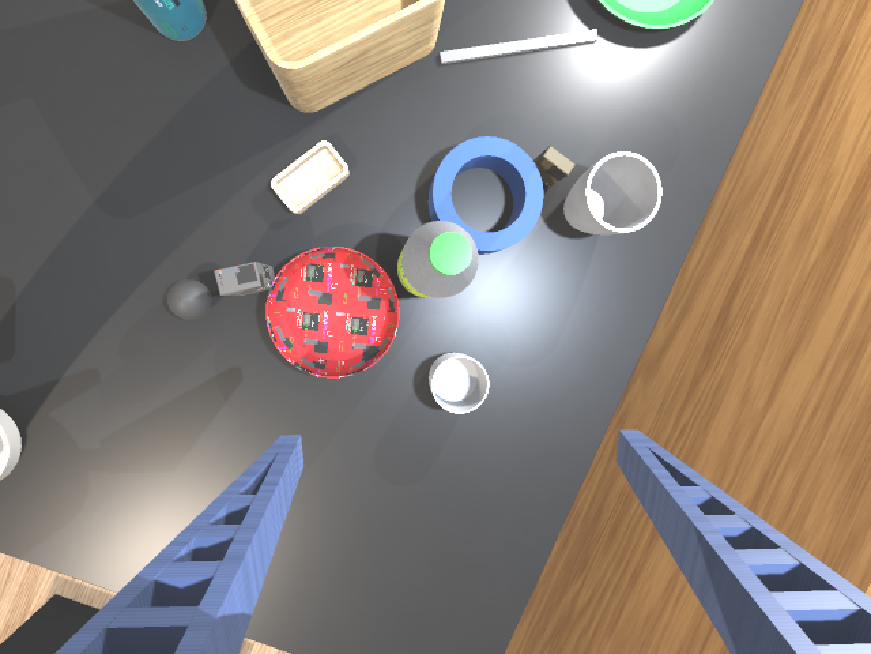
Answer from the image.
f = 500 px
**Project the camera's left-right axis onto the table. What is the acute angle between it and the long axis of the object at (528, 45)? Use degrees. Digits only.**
11

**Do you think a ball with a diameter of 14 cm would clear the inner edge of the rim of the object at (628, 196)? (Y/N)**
N

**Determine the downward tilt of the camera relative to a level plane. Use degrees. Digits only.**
83

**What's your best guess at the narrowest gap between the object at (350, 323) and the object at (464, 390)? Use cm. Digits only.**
5

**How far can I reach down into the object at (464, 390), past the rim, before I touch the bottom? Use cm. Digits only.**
4

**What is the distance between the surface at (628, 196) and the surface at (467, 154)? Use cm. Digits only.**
17

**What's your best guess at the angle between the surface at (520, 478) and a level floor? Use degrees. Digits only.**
0

